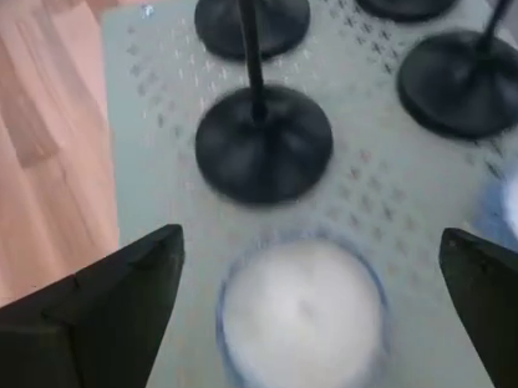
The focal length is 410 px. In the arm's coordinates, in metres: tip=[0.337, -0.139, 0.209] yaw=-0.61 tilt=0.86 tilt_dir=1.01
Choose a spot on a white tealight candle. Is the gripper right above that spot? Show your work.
White tealight candle: pixel (303, 314)
Where the gripper would land: (310, 277)
Offset right in the picture ~ -0.003 m
Offset up in the picture ~ -0.013 m
Picture right, in the arm's axes = (cos(yaw), sin(yaw)) = (cos(-0.61), sin(-0.61)) = (0.820, -0.573)
Picture up, in the arm's axes = (-sin(yaw), cos(yaw)) = (0.573, 0.820)
Move = offset right * picture right + offset up * picture up = -0.003 * (0.820, -0.573) + (-0.013) * (0.573, 0.820) = (-0.010, -0.009) m
New position = tip + move = (0.337, -0.139) + (-0.010, -0.009) = (0.327, -0.148) m
Length of the move = sqrt((-0.010)**2 + (-0.009)**2) = 0.013 m
Lined up (within 0.02 m)? 0.013 < 0.02, so yes
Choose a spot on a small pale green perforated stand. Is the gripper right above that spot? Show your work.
Small pale green perforated stand: pixel (145, 98)
Where the gripper would land: (310, 277)
Offset right in the picture ~ -0.087 m
Offset up in the picture ~ 0.107 m
Picture right, in the arm's axes = (cos(yaw), sin(yaw)) = (cos(-0.61), sin(-0.61)) = (0.820, -0.573)
Picture up, in the arm's axes = (-sin(yaw), cos(yaw)) = (0.573, 0.820)
Move = offset right * picture right + offset up * picture up = -0.087 * (0.820, -0.573) + 0.107 * (0.573, 0.820) = (-0.010, 0.138) m
New position = tip + move = (0.337, -0.139) + (-0.010, 0.138) = (0.327, -0.001) m
Length of the move = sqrt((-0.010)**2 + 0.138**2) = 0.138 m
Lined up (within 0.02 m)? 0.138 >= 0.02, so no
